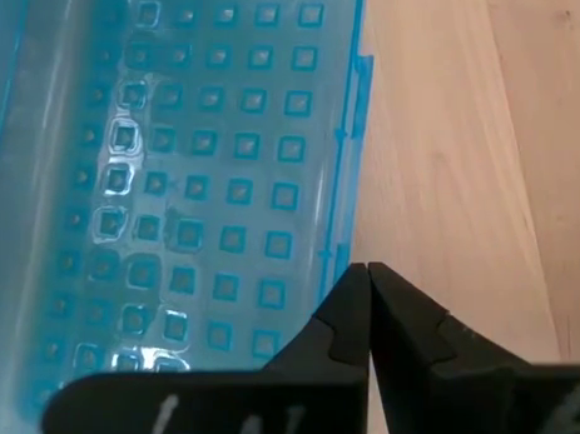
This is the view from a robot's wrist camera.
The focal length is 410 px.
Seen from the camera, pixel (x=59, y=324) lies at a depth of 16 cm.
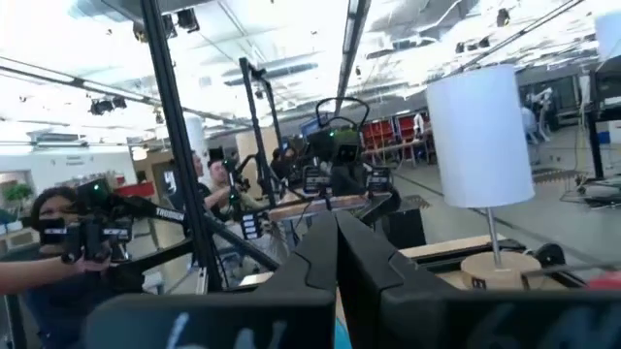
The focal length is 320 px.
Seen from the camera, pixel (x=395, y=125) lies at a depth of 472 cm.
